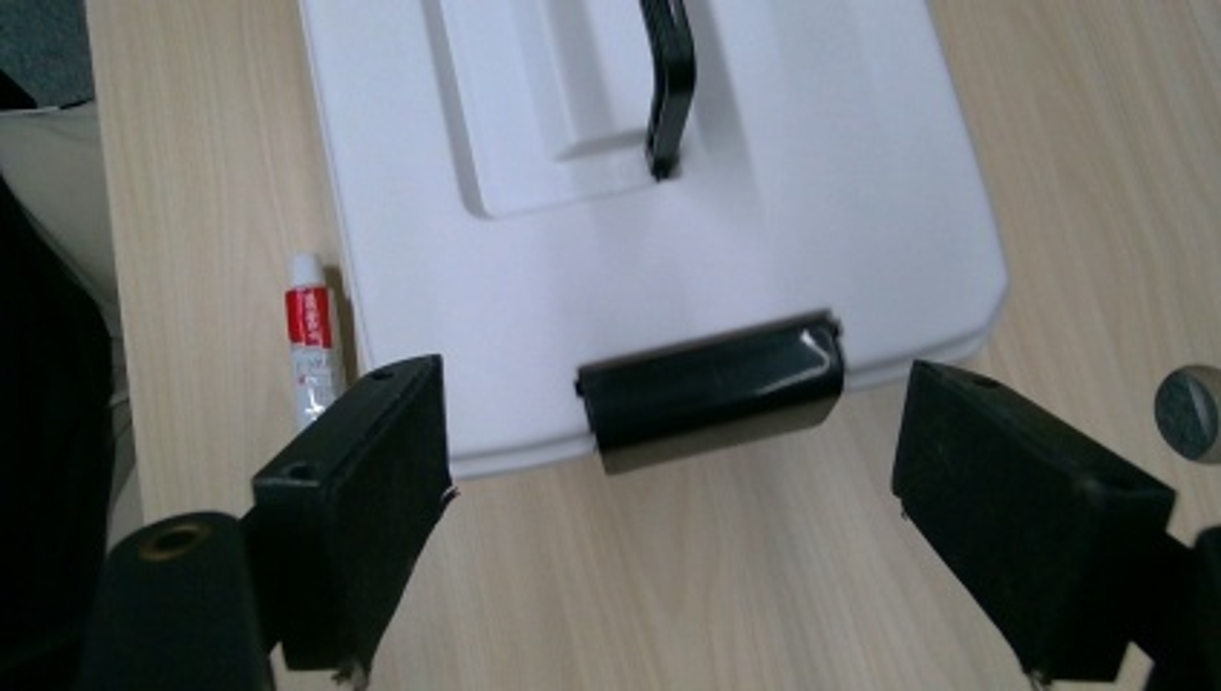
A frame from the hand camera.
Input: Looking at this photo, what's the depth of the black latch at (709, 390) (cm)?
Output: about 16.2 centimeters
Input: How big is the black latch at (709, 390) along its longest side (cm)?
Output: about 6.7 centimeters
